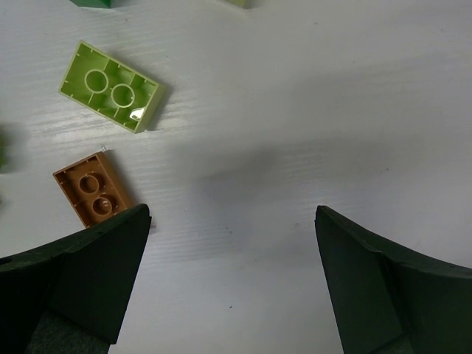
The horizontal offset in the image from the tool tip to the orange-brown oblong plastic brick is 9.0cm to the left.
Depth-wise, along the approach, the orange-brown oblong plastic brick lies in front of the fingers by 3.0cm.
